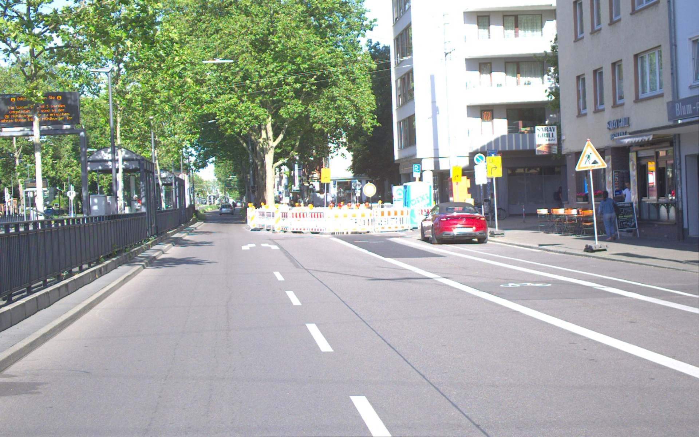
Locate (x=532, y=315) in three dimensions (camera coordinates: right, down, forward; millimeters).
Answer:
(2527, 1378, 17015)

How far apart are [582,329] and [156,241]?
2574 centimetres

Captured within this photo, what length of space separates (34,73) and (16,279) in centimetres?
621

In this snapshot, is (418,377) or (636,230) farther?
(636,230)

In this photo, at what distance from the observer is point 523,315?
1702 centimetres

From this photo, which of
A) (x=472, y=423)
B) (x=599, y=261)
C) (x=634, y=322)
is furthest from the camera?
(x=599, y=261)

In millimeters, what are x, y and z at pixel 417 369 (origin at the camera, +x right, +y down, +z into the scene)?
(656, 1440, 11639)

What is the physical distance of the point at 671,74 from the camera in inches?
1448

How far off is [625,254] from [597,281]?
9.03 m

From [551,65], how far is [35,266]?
200 ft

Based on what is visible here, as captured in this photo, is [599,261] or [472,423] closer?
[472,423]

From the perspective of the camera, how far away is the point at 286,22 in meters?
76.9

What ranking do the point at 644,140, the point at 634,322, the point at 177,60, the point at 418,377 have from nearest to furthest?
the point at 418,377 < the point at 634,322 < the point at 177,60 < the point at 644,140

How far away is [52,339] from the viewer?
1343 centimetres

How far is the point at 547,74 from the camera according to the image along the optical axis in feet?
244

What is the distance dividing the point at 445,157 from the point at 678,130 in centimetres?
4210

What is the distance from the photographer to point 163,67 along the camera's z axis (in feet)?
113

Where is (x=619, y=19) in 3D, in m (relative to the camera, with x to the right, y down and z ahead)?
(8.97, -6.35, 41.09)

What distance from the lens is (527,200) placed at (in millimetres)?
76238

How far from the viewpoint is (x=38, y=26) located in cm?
1910

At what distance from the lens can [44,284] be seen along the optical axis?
665 inches

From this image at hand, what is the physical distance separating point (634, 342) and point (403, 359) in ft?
9.93
